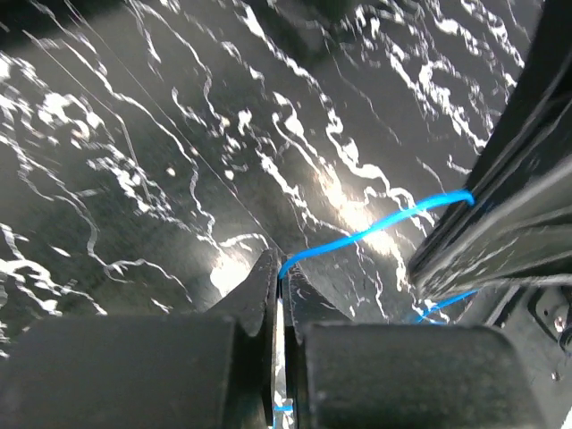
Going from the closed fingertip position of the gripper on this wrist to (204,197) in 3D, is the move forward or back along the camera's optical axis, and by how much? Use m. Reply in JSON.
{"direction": "forward", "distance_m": 0.148}

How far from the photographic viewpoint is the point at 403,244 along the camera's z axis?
34.6 cm

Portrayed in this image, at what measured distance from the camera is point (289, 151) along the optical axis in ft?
1.070

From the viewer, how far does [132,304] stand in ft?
0.882

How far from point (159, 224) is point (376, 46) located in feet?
0.957

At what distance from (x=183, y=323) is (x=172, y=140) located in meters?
0.287

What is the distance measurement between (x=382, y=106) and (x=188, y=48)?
19.9cm

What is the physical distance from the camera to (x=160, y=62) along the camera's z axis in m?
0.305

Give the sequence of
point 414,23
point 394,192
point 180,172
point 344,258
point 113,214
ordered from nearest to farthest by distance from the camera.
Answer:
point 113,214, point 180,172, point 344,258, point 394,192, point 414,23

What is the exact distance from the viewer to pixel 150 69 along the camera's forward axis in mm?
301

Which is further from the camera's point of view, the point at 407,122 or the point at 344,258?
the point at 407,122

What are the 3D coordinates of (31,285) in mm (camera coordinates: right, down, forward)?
(-187, 50, 252)

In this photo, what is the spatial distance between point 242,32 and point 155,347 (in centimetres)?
35.6

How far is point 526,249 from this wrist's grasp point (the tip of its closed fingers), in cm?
8.7

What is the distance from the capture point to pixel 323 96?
0.346 m

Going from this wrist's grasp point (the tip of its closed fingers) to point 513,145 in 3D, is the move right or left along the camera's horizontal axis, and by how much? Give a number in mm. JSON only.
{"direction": "right", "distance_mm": 85}

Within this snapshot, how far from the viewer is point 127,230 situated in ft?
0.906

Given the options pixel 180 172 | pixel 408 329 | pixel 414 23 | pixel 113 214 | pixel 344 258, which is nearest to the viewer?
pixel 408 329

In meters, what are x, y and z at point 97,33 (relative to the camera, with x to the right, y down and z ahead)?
(-0.161, -0.157, 0.293)

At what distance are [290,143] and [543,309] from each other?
32.8cm

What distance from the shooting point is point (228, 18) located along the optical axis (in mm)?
330

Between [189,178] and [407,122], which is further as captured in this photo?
[407,122]

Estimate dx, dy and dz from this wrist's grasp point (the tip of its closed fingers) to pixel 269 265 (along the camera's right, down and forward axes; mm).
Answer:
(-4, -2, -26)

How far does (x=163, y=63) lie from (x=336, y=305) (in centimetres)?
26.5

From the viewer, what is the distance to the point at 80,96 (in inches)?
11.08

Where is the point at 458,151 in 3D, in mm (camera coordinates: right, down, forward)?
(189, -74, 384)

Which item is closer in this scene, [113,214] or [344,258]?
[113,214]
